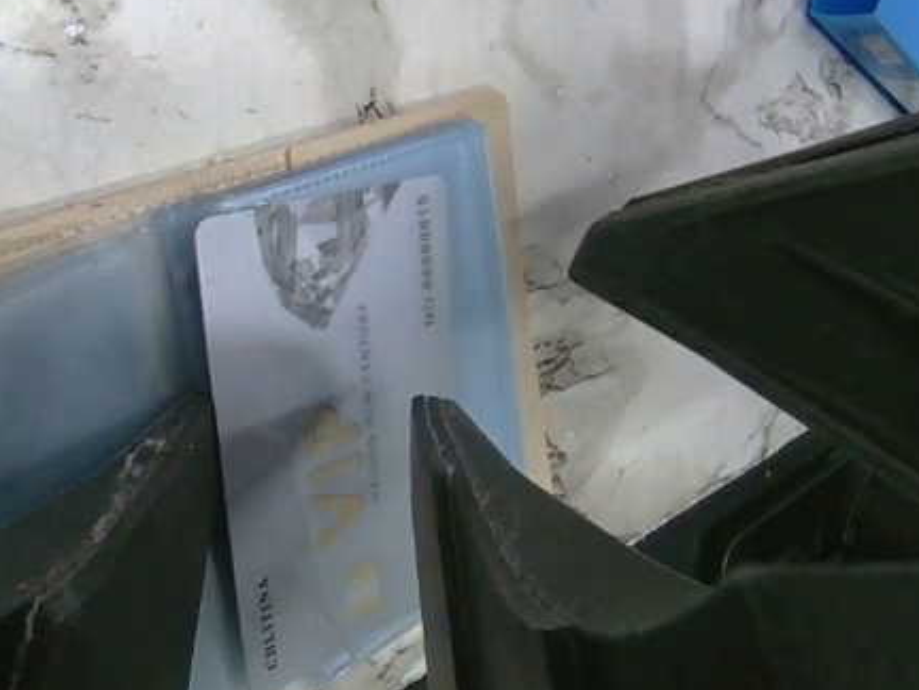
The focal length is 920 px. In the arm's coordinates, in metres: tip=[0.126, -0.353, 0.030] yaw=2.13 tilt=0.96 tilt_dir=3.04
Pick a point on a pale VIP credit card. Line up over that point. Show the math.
Pale VIP credit card: at (318, 267)
Where the gripper would land: (289, 407)
Error right in the picture ≈ 0.005 m
Error up in the picture ≈ 0.024 m
Picture right, in the arm's axes = (cos(yaw), sin(yaw)) = (cos(2.13), sin(2.13)) = (-0.531, 0.848)
Picture up, in the arm's axes = (-sin(yaw), cos(yaw)) = (-0.848, -0.531)
Move = error right × picture right + error up × picture up = 0.005 × (-0.531, 0.848) + 0.024 × (-0.848, -0.531) = (-0.023, -0.009) m
Goal = tip + move = (0.126, -0.353) + (-0.023, -0.009) = (0.103, -0.362) m
Distance to move = √((-0.023)² + (-0.009)²) = 0.025 m
Lined up before moving (within 0.02 m)? 0.025 ≥ 0.02, so no
